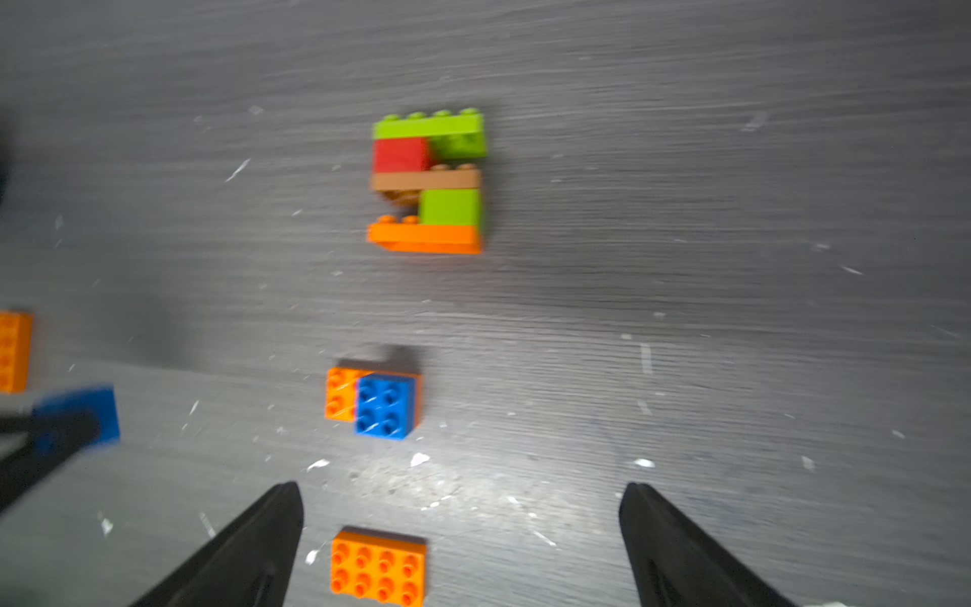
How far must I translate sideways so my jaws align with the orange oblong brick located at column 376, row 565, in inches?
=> 2.5 in left
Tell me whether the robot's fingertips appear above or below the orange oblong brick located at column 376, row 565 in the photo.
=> Above
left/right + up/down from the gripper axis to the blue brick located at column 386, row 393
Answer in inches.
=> 2.0 in left; 1.7 in down
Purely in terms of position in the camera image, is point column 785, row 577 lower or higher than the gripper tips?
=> Lower
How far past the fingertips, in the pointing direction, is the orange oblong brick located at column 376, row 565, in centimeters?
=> 6.4 cm
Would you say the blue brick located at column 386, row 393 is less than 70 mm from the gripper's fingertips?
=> No
